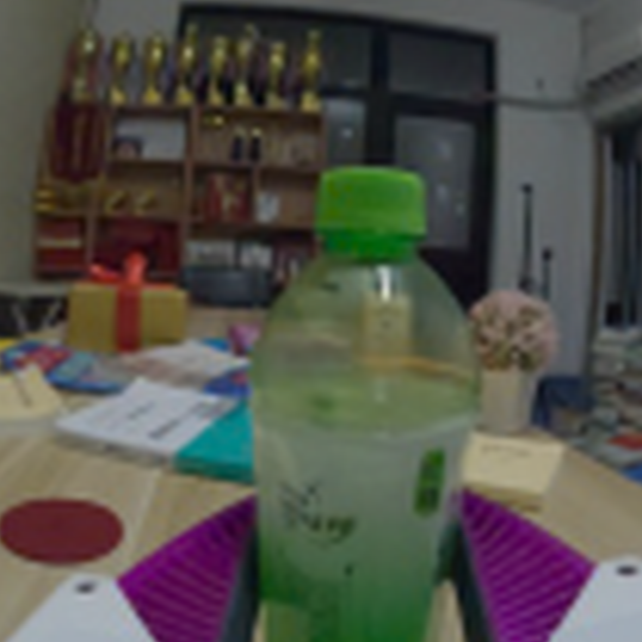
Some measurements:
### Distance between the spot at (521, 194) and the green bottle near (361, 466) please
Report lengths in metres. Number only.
3.95

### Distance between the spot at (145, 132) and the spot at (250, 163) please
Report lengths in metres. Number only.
0.73

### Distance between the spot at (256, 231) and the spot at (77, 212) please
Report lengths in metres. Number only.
1.14

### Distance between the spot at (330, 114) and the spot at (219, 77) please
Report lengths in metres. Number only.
0.80

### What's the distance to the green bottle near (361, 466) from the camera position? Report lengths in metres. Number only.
0.10

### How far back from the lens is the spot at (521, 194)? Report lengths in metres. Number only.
3.66

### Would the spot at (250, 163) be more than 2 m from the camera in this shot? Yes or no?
yes

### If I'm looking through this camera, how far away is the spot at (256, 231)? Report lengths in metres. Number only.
3.27

